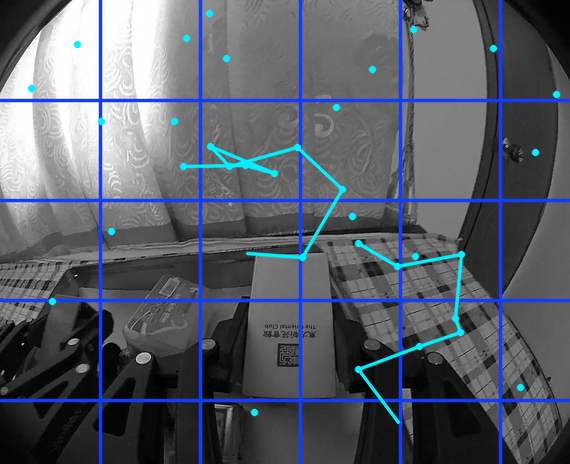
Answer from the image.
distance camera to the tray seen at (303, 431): 10.1 cm
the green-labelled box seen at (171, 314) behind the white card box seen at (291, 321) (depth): 3.5 cm
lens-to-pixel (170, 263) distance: 18.4 cm
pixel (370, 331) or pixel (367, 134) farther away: Pixel (367, 134)
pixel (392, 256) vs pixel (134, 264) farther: Pixel (392, 256)
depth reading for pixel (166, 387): 6.2 cm
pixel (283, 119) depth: 20.9 cm
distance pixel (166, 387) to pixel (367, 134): 29.5 cm
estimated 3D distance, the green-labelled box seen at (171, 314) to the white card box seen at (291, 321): 9.0 cm
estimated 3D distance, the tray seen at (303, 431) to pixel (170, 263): 17.7 cm
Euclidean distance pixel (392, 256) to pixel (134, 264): 30.3 cm
